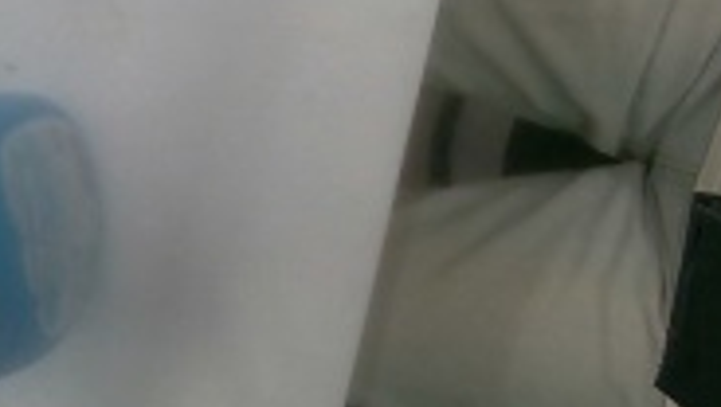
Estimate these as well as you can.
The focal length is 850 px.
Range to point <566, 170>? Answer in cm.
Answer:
54.6 cm
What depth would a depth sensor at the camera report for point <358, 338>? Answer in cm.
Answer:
34.1 cm
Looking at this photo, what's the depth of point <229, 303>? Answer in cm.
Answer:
33.1 cm
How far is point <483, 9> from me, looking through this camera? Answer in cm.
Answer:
47.2 cm
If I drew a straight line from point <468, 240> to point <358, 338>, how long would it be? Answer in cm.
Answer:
17.0 cm
